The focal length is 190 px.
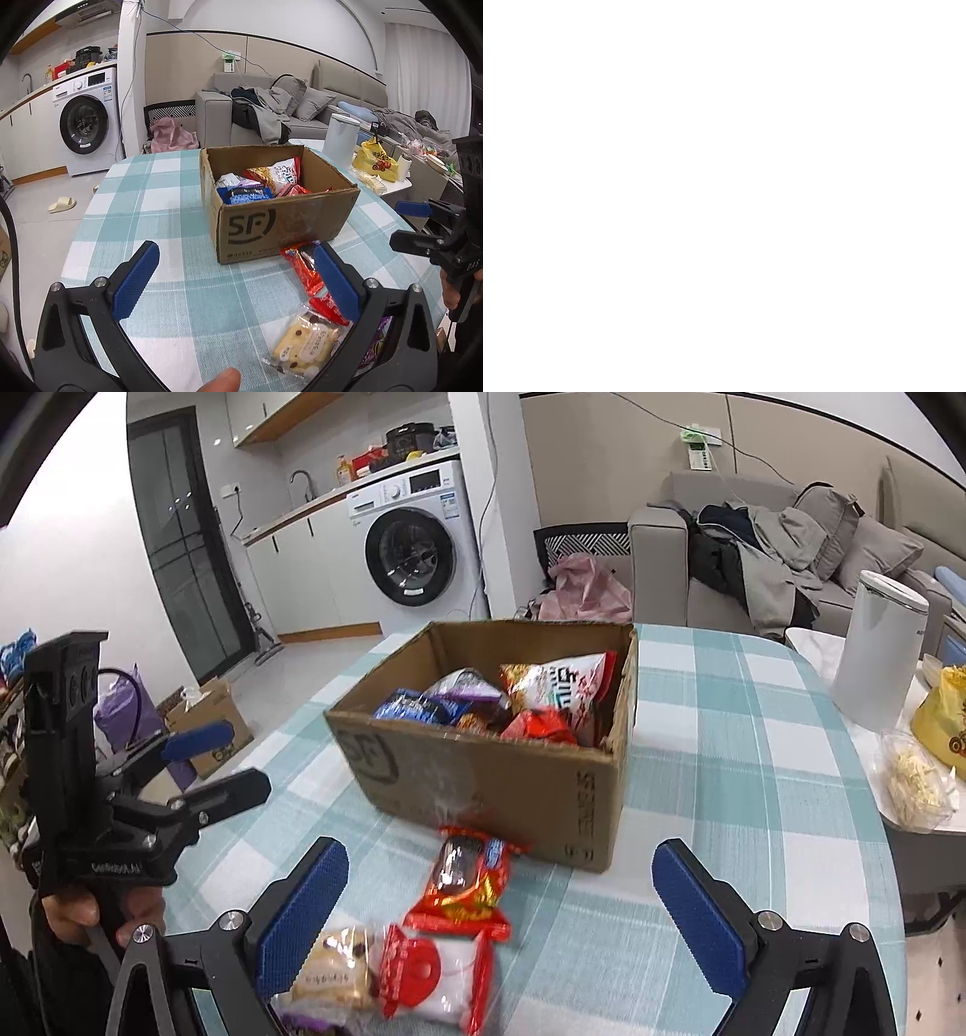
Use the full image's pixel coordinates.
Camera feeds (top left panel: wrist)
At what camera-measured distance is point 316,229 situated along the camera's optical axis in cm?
29.7

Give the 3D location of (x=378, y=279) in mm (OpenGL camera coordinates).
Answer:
(279, -179, -252)

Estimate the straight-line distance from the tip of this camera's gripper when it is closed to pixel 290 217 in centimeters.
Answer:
15.1

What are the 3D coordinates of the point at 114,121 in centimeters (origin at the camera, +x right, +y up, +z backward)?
(-115.7, 63.9, -139.6)

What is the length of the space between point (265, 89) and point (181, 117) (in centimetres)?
105.1

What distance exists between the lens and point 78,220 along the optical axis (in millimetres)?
1025

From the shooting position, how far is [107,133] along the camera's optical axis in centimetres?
141.7

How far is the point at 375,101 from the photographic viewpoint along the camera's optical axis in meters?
2.573

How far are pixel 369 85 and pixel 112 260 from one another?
4.020m

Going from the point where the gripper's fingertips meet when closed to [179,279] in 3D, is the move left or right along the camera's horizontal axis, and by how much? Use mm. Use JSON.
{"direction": "left", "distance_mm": 93}

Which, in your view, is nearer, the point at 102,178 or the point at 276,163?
the point at 276,163

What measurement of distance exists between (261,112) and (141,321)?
168.6 centimetres

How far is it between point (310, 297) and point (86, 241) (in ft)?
1.453

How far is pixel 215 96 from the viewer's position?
155.5 cm

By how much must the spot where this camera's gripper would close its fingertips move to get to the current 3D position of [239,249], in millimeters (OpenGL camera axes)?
(4, -59, -144)

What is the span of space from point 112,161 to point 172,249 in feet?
5.765

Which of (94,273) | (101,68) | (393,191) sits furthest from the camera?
(101,68)

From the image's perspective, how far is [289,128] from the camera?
1.624 metres

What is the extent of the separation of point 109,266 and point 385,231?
2.080 ft

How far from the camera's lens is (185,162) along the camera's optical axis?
60.4cm

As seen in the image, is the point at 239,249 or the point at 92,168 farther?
the point at 92,168

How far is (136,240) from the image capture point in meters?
0.316

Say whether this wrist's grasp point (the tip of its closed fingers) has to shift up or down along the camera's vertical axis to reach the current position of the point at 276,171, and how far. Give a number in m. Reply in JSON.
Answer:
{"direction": "up", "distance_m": 0.072}

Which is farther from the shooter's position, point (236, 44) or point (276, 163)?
point (236, 44)

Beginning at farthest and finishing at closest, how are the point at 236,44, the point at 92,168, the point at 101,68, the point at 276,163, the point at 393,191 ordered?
the point at 236,44, the point at 92,168, the point at 101,68, the point at 393,191, the point at 276,163

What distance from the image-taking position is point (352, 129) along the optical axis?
0.744 metres

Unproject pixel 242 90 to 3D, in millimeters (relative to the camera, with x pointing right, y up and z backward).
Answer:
(62, 1041, -1760)
